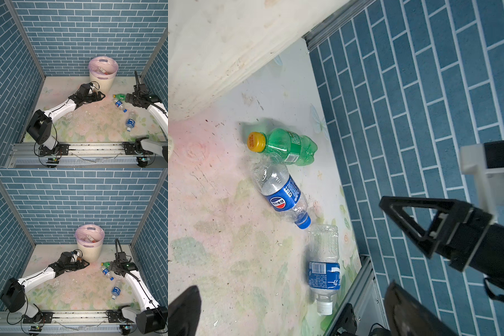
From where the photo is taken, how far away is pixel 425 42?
0.57 meters

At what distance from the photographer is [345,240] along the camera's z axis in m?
0.58

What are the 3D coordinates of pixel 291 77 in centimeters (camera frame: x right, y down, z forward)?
(-12.2, -22.2, 50.2)

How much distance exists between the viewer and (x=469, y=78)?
548 millimetres

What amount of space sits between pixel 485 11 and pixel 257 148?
0.57 meters

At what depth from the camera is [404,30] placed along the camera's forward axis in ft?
1.92

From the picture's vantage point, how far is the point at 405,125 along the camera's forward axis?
61.3 centimetres

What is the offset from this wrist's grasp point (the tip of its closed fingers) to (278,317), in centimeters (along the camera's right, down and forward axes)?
(-7.6, 18.7, 21.1)

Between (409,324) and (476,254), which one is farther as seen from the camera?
(476,254)

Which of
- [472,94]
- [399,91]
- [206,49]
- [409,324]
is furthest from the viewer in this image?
[399,91]

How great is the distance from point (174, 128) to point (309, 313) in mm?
405

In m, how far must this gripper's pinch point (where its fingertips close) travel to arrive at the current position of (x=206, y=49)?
0.16

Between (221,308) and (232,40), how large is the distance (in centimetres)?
28.8

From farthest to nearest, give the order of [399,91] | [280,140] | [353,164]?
1. [353,164]
2. [399,91]
3. [280,140]

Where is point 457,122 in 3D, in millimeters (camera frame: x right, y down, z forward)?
(292, -101, 566)

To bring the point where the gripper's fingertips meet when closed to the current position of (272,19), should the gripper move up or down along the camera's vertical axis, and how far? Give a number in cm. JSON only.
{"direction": "up", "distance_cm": 14.7}

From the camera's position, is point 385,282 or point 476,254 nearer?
point 476,254

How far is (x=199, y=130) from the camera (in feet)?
0.80

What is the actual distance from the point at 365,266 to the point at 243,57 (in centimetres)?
68.3

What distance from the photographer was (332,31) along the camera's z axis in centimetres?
64.7

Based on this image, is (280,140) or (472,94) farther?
(472,94)

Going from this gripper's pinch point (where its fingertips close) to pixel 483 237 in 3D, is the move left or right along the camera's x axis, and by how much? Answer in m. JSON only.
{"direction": "right", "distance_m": 0.167}

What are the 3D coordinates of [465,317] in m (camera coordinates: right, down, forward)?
(0.363, 0.404, 0.613)

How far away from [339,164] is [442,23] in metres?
0.42

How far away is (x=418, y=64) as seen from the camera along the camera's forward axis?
1.912 feet

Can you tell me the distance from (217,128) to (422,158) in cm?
53.9

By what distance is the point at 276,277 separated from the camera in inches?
12.31
